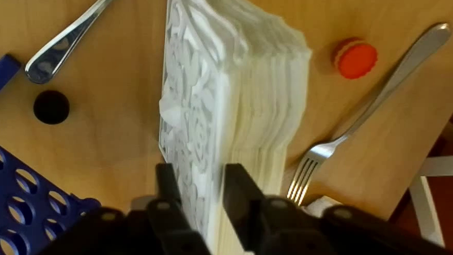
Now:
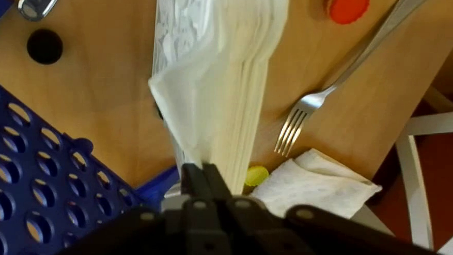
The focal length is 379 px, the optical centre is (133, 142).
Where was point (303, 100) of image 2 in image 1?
[313, 150]
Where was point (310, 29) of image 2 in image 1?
[318, 82]
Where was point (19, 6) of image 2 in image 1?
[26, 70]
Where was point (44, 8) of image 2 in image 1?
[50, 71]
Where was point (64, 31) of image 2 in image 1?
[71, 92]
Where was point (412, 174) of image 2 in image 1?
[427, 215]
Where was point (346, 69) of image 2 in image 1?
[356, 119]
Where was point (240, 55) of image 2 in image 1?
[258, 144]
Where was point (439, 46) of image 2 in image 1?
[449, 95]
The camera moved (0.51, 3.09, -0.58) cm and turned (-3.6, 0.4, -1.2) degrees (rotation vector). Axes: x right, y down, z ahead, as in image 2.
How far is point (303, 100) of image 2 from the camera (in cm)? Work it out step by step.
Same point in image 1: (313, 150)
Lens distortion: small
With the camera's turn undone = (313, 150) rotated by (3.6, -0.4, 1.2) degrees = (310, 130)
Shift in y = 130 - 100 = 30 px
Pixels from centre = 130 - 142 = -12 px
Depth = (focal length × move down - pixels from centre × move ahead) / shift = (379 × 3.09 - (-12) × (-0.58)) / 30 = (1171.11 - 6.96) / 30 = 1164.15 / 30 = 38.8 cm
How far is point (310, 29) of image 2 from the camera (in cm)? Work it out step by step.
Same point in image 1: (318, 82)
Lens distortion: small
With the camera's turn undone = (318, 82) rotated by (3.6, -0.4, 1.2) degrees = (318, 61)
Shift in y = 61 - 29 = 32 px
Pixels from centre = 61 - 142 = -81 px
Depth = (focal length × move down - pixels from centre × move ahead) / shift = (379 × 3.09 - (-81) × (-0.58)) / 32 = (1171.11 - 46.98) / 32 = 1124.13 / 32 = 35.1 cm
